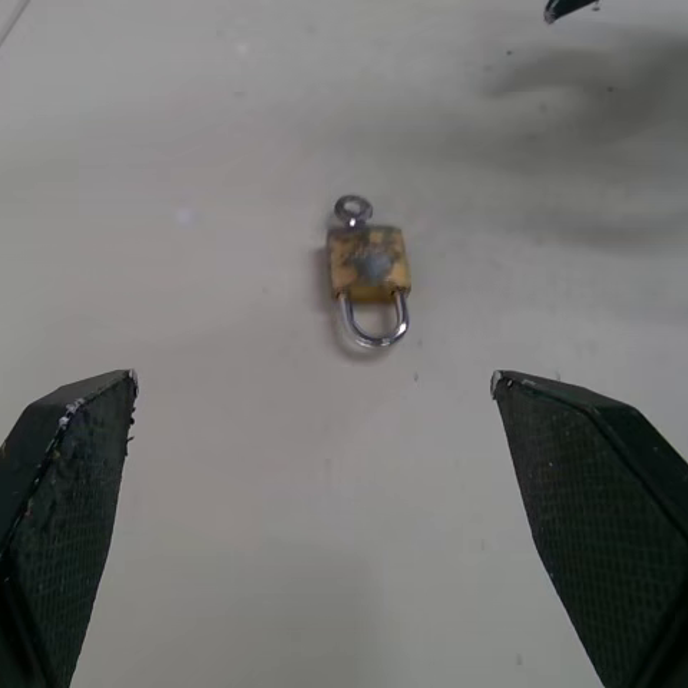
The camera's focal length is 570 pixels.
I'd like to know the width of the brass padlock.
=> 0.023 m.
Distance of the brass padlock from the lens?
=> 0.169 m.
